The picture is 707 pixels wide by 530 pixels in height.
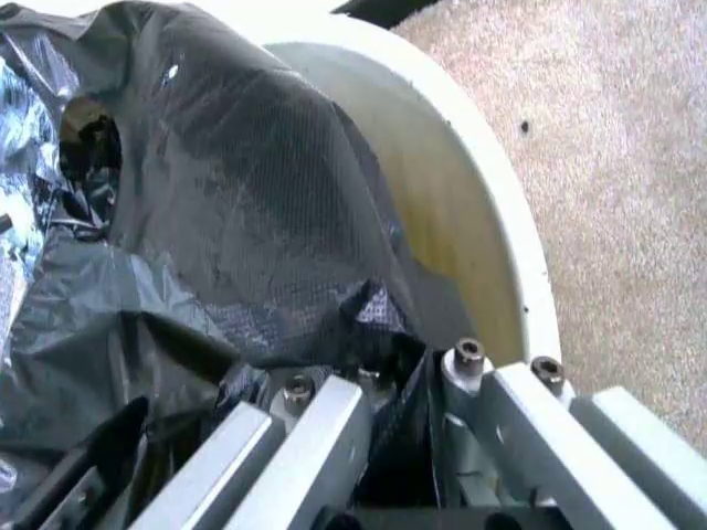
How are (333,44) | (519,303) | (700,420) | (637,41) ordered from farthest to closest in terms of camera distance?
1. (637,41)
2. (700,420)
3. (333,44)
4. (519,303)

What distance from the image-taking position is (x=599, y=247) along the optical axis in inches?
13.94

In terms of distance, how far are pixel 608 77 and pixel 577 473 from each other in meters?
0.452

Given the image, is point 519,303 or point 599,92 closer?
point 519,303

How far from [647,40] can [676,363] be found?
0.866ft

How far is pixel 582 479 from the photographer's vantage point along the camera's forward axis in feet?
0.195

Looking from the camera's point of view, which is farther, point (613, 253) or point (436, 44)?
point (436, 44)

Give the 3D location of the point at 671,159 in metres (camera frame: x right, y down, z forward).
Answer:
(0.322, -0.081, 0.353)

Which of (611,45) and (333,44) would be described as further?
(611,45)

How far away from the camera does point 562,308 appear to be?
0.351m

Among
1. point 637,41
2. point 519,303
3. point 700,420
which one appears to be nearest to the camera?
point 519,303

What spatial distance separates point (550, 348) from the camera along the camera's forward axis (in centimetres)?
11.9

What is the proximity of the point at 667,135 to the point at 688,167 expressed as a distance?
0.102 ft

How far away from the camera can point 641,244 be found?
1.127 feet

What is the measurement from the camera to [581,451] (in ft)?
0.211

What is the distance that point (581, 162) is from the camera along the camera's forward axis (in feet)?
1.243

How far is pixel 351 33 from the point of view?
17.5cm

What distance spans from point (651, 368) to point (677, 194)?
0.436 feet

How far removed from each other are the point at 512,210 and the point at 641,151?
33.9 cm

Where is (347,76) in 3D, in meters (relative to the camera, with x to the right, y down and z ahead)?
(-0.001, -0.074, 0.185)

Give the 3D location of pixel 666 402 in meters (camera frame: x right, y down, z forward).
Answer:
(0.277, 0.088, 0.308)

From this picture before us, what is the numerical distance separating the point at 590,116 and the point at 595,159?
0.040 m

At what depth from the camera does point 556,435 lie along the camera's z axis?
6.8cm
